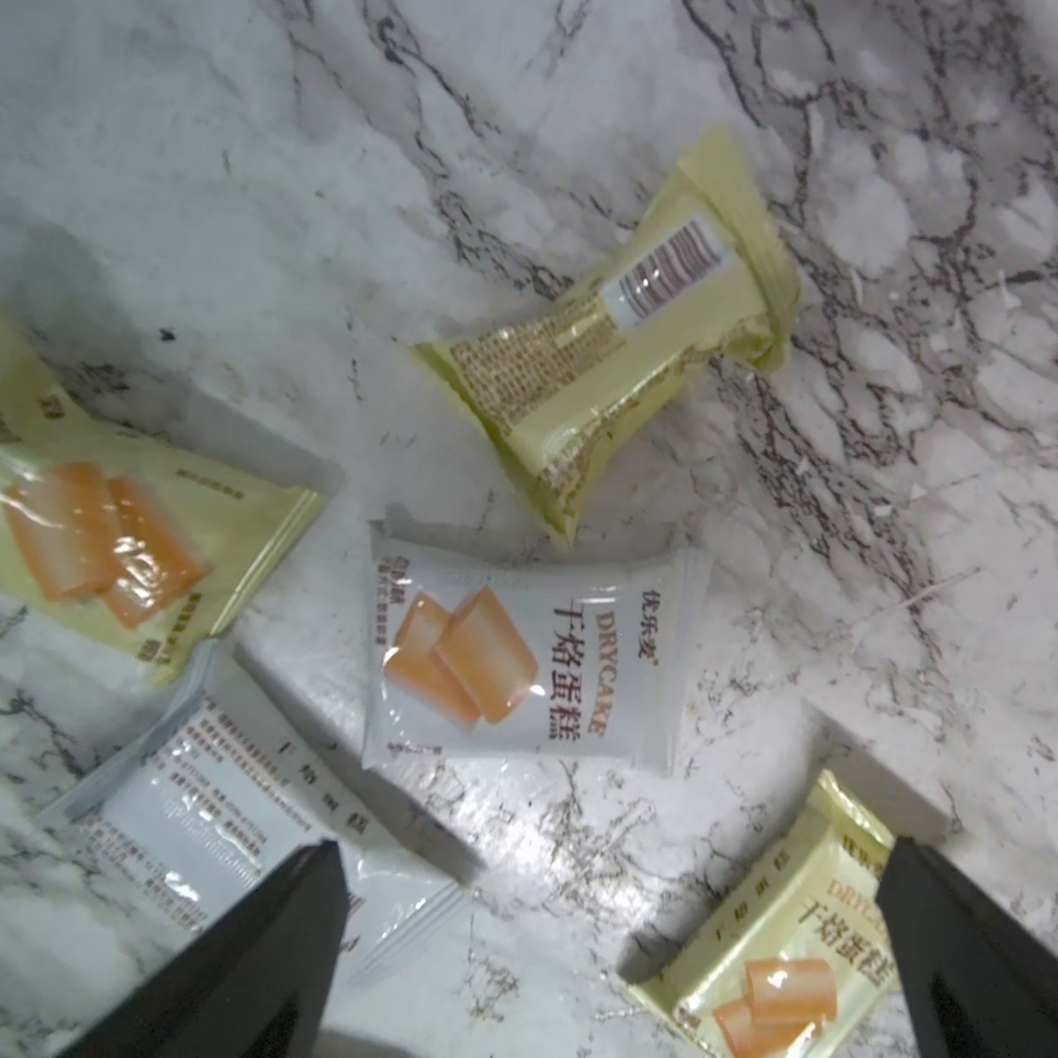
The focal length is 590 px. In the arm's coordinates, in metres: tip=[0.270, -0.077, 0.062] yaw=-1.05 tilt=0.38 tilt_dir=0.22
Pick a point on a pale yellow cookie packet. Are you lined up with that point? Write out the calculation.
Pale yellow cookie packet: pixel (565, 380)
Spot straight below the gripper: (584, 752)
Offset right in the image: about -0.003 m
Offset up in the image: about 0.078 m
Image right, in the arm's axes = (cos(yaw), sin(yaw)) = (cos(-1.05), sin(-1.05)) = (0.498, -0.867)
Image up, in the arm's axes = (-sin(yaw), cos(yaw)) = (0.867, 0.498)
Move = offset right * image right + offset up * image up = -0.003 * (0.498, -0.867) + 0.078 * (0.867, 0.498) = (0.066, 0.041) m
Target = tip + move = (0.270, -0.077) + (0.066, 0.041) = (0.336, -0.036) m
Length of the move = sqrt(0.066^2 + 0.041^2) = 0.078 m
Lined up (within 0.02 m)? 0.078 >= 0.02, so no
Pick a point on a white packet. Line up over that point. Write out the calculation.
White packet: pixel (542, 659)
Spot straight below the gripper: (584, 752)
Offset right in the image: about -0.009 m
Offset up in the image: about 0.021 m
Image right, in the arm's axes = (cos(yaw), sin(yaw)) = (cos(-1.05), sin(-1.05)) = (0.498, -0.867)
Image up, in the arm's axes = (-sin(yaw), cos(yaw)) = (0.867, 0.498)
Move = offset right * image right + offset up * image up = -0.009 * (0.498, -0.867) + 0.021 * (0.867, 0.498) = (0.014, 0.018) m
Target = tip + move = (0.270, -0.077) + (0.014, 0.018) = (0.284, -0.059) m
Length of the move = sqrt(0.014^2 + 0.018^2) = 0.023 m
Already lined up (within 0.02 m)? 0.023 >= 0.02, so no
